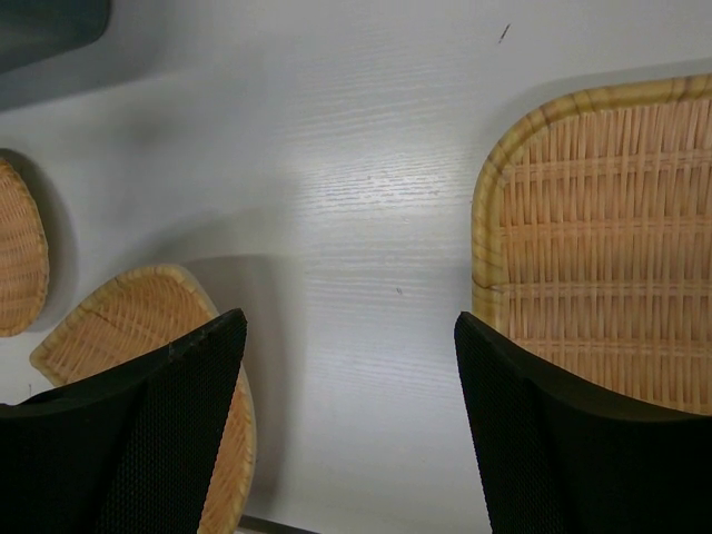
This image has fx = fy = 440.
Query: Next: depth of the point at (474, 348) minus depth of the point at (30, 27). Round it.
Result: about -0.17 m
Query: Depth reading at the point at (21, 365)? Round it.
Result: about 0.44 m
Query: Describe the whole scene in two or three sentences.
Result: Several woven, wicker-like items rest on a pale surface with a faint wood-like grain, one on the right and two on the left. Part of a dark object shows in the top left corner. Two gripper fingers reach in from the bottom of the view, with an open gap between them.
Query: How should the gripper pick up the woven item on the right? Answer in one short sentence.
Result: Grip it gently by its thick rim, so the thin woven strands aren't crushed.
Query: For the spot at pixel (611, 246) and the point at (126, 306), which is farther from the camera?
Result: the point at (126, 306)
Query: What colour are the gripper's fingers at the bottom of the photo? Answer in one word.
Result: Black
